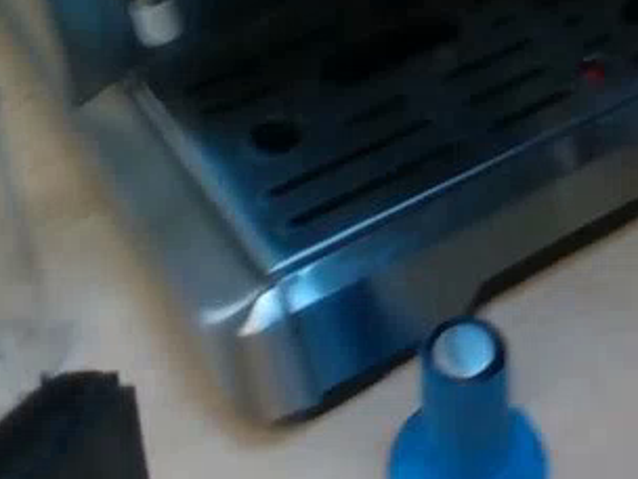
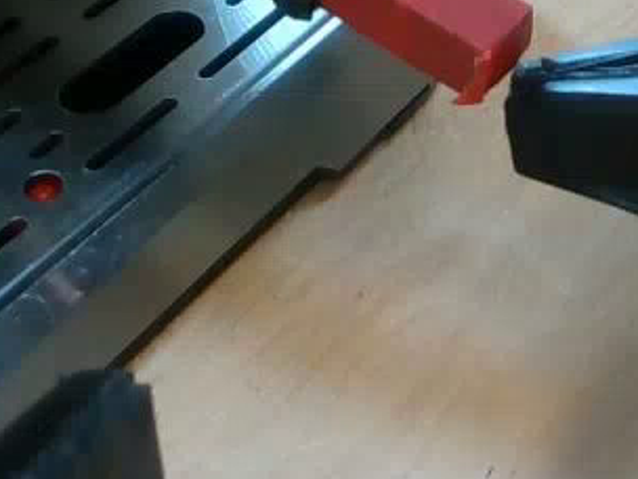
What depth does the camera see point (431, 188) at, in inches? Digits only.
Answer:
17.8
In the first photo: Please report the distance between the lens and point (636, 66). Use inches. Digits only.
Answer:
17.6
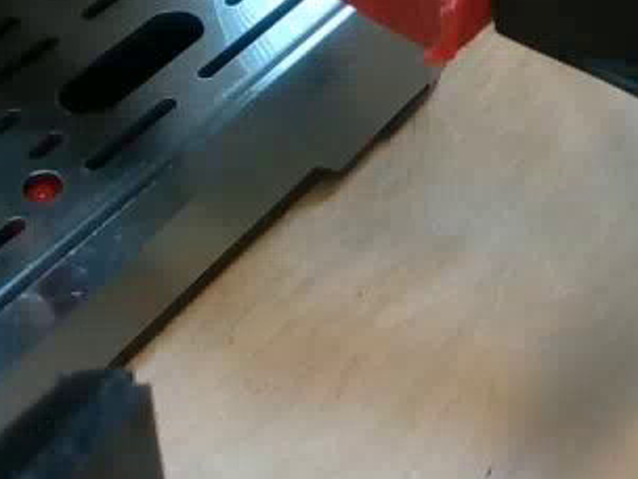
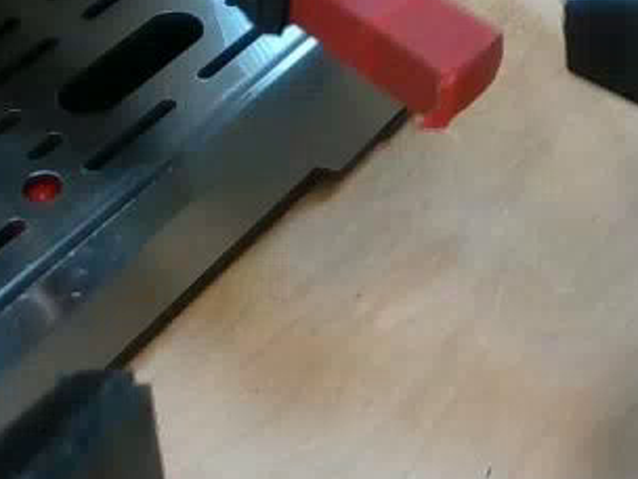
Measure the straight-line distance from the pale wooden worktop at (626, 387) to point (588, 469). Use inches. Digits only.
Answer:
1.3
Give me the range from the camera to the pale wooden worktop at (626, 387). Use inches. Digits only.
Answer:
15.6
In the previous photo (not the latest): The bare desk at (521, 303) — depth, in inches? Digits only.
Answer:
16.4
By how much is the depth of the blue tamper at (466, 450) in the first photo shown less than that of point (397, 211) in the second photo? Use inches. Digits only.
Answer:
2.9
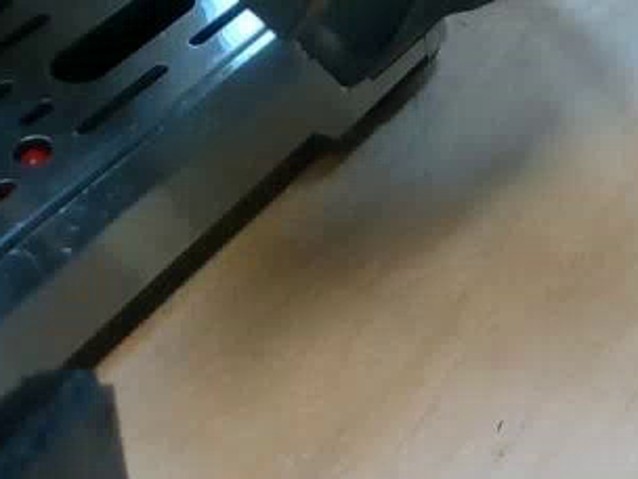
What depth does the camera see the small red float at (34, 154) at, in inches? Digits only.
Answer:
14.6
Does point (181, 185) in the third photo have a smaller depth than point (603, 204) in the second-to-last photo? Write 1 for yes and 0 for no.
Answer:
1
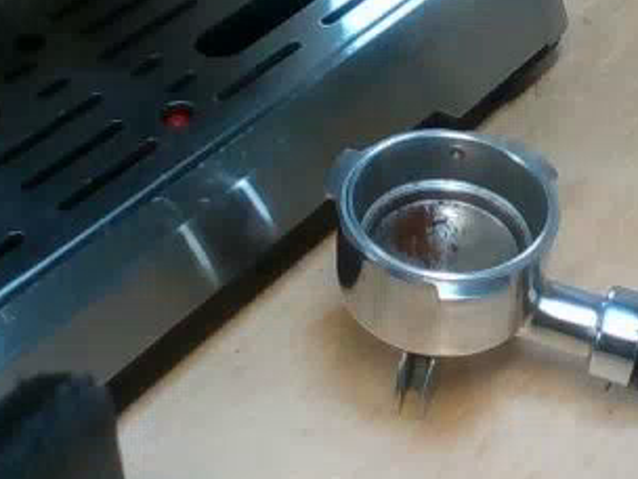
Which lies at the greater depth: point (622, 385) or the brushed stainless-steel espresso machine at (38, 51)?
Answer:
brushed stainless-steel espresso machine at (38, 51)
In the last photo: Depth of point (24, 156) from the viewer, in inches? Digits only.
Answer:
15.1
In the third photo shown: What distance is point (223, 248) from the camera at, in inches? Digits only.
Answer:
15.6
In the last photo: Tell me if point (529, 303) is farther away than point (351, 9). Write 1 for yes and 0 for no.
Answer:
0
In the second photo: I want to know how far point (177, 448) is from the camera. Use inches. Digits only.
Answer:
15.1
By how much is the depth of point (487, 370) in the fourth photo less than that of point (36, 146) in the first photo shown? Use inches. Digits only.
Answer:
5.1
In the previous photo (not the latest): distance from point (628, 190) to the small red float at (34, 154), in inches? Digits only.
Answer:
7.6
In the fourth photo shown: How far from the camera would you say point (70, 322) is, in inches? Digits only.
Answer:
13.9
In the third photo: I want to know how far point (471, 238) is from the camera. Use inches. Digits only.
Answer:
17.1
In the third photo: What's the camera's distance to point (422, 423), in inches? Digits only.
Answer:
15.3
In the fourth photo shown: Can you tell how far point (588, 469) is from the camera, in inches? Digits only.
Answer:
14.8
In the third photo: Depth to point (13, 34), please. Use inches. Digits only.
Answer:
16.3
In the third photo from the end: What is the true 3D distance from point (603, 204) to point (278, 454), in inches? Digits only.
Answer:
5.9
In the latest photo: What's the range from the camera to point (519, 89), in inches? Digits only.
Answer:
18.7
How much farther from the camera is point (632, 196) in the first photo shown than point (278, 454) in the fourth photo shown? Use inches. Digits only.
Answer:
2.4
